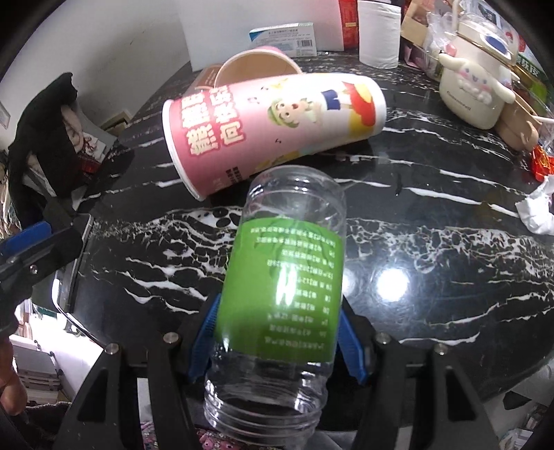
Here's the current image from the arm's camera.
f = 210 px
Query: Width of the green label at (279, 308) greater than 3 centimetres? Write 1 for yes and 0 for no.
Result: 1
Query: How far is the smaller pink cup at (266, 61) located from the green label at (279, 308)? A rough figure will do. Spell it out.
Result: twenty centimetres
Query: distance from camera to the green label at (279, 308)? A rough figure will do. Spell it out.
Result: eight centimetres
